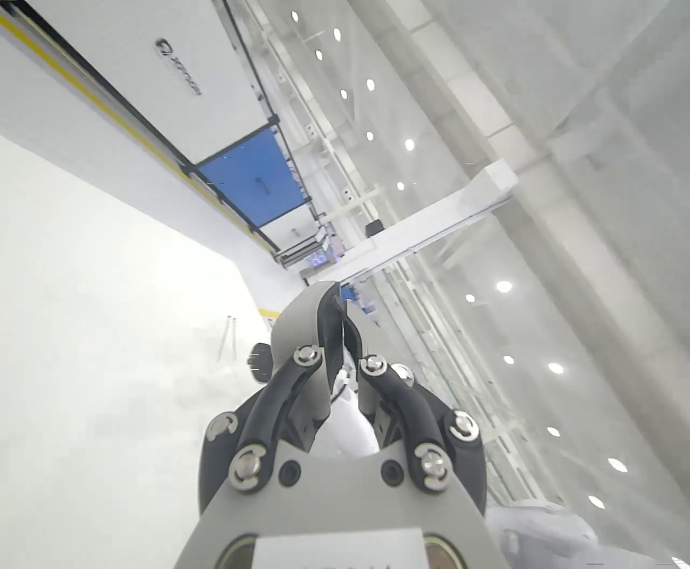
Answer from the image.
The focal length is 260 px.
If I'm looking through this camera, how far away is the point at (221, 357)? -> 0.50 metres or so.
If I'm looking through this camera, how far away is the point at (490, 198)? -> 2.80 metres or so.
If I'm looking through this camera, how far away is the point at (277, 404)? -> 0.07 metres or so.
